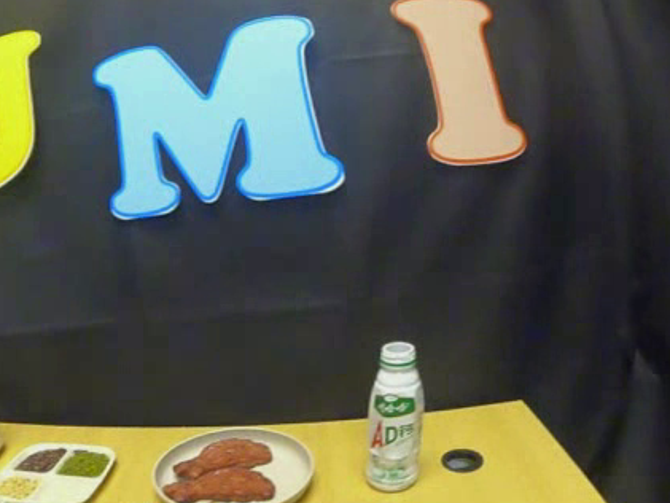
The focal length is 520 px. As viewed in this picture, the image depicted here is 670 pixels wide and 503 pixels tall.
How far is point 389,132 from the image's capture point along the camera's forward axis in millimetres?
718

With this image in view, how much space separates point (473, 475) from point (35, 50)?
938 mm

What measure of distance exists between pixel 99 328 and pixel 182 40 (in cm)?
52.1

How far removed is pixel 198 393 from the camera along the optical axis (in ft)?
2.475

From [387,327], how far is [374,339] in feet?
0.093

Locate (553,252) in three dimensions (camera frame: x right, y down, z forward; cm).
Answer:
(34.6, -0.7, 77.2)

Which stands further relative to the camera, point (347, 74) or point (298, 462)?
point (347, 74)

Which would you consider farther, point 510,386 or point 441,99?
point 510,386

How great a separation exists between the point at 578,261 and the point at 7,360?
953mm

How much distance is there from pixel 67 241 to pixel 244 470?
46.3cm

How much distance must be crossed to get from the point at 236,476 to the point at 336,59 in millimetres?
649

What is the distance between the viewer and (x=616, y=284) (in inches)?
31.21

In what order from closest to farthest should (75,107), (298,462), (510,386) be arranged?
(298,462)
(75,107)
(510,386)

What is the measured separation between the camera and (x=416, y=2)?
700mm

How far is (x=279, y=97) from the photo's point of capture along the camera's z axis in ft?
2.306

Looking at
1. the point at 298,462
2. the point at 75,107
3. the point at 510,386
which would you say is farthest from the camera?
the point at 510,386

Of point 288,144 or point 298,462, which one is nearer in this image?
point 298,462

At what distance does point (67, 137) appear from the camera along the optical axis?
27.19 inches

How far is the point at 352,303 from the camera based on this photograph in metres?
0.750

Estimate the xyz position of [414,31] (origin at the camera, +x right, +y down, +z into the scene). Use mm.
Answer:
(138, -367, 704)

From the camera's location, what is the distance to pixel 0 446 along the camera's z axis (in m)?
0.616

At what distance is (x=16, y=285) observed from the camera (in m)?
0.705

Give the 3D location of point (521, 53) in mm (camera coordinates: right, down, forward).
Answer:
(308, -348, 721)
